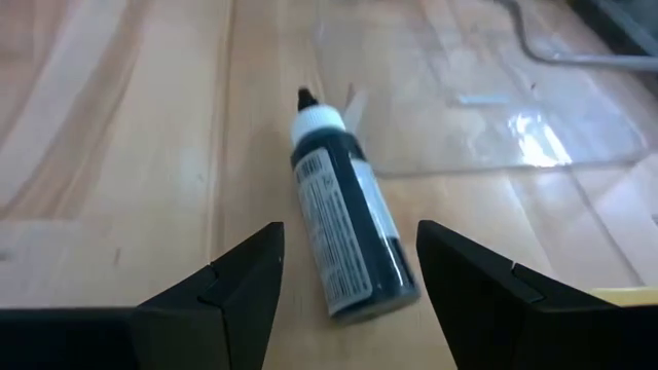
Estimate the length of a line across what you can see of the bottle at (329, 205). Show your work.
True size ≈ 3.4 cm
Opposite edges: (302, 215), (379, 187)
Size in pixels = sqrt((379 - 302)^2 + (215 - 187)^2) = 82 px
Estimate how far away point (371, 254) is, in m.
0.12
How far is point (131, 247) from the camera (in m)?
0.14
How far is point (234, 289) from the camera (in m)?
0.06
